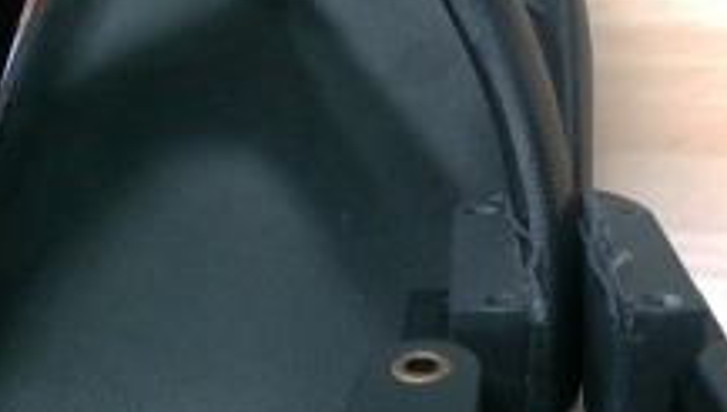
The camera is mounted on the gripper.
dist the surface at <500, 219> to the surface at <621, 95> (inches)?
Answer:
approximately 4.3 inches
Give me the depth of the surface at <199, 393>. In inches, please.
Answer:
approximately 5.7 inches
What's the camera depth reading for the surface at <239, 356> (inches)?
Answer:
approximately 5.8 inches
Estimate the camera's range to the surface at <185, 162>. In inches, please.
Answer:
approximately 6.8 inches
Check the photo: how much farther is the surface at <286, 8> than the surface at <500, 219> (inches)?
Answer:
approximately 3.3 inches
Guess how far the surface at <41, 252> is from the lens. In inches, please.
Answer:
approximately 6.9 inches
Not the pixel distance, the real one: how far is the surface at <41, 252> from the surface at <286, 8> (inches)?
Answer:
approximately 3.1 inches
